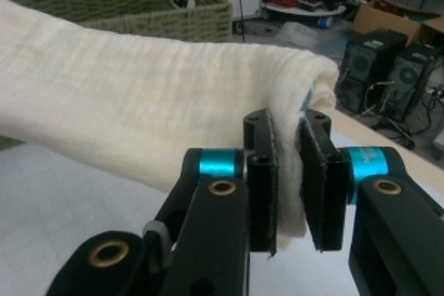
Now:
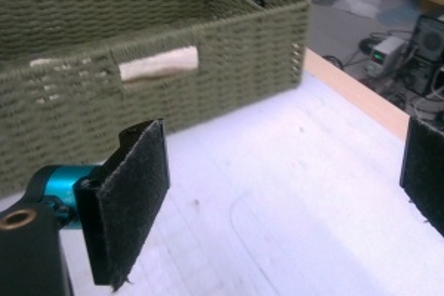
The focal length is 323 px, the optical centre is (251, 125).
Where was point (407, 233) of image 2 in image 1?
hidden
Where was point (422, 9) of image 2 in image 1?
[351, 38]
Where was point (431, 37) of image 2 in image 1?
[359, 60]
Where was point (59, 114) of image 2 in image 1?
out of view
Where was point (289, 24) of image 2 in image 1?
[213, 21]
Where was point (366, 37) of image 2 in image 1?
hidden
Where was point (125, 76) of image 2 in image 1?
hidden
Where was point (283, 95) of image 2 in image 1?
hidden
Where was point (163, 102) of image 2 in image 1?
hidden
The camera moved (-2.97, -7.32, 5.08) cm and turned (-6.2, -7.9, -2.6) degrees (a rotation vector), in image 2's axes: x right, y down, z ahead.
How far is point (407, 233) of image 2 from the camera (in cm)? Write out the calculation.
In image 1: hidden, so can't triangulate
Estimated depth ≈ 29.4 cm
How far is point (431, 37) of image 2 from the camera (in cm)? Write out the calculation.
In image 1: (359, 60)
Lens distortion: small
With the camera's turn undone = (359, 60) rotated by (6.2, 7.9, 2.6) degrees = (419, 24)
Shift in y = 24 - 37 = -13 px
Pixels from centre = 24 - 125 = -101 px
Depth = (focal length · move down - pixels from centre · move ahead) / shift = (323 · (-7.32) - (-101) · 5.08) / (-13) = (-2364.36 - (-513.08)) / (-13) = -1851.28 / (-13) = 142.4 cm
